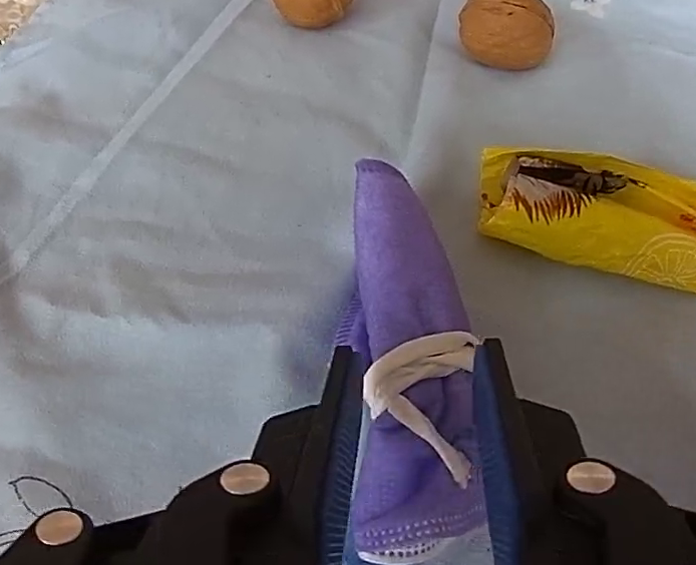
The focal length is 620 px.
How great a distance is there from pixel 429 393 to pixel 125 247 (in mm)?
104

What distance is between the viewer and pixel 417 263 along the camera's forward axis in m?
0.15

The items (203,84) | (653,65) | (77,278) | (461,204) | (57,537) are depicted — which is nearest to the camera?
(57,537)

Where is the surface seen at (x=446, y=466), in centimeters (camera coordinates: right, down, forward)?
(2.1, 4.0, 12.9)

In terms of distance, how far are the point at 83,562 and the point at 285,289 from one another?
118 mm

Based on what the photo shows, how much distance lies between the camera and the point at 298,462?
9.0cm

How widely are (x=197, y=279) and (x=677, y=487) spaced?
0.15 metres

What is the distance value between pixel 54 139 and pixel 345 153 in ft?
0.35

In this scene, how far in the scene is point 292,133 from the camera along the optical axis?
0.697 feet

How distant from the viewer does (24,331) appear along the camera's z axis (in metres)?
0.17

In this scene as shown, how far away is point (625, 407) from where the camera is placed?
0.17 metres

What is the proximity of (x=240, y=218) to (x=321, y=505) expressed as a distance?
0.410 ft

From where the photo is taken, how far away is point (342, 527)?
89 mm

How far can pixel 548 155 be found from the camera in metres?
0.18

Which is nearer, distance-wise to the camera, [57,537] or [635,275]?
[57,537]

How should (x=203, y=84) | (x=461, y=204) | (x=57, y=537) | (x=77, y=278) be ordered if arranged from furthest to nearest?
(x=203, y=84)
(x=461, y=204)
(x=77, y=278)
(x=57, y=537)

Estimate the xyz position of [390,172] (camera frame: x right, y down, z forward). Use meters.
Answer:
(0.012, -0.030, 0.167)

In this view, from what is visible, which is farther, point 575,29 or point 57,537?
point 575,29

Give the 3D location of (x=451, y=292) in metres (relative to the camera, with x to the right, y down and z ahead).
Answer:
(0.026, 0.003, 0.153)

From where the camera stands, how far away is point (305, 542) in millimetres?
76

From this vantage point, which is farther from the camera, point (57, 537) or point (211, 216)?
point (211, 216)

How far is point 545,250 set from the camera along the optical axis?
17.9 cm

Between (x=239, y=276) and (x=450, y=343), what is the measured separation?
0.07 metres
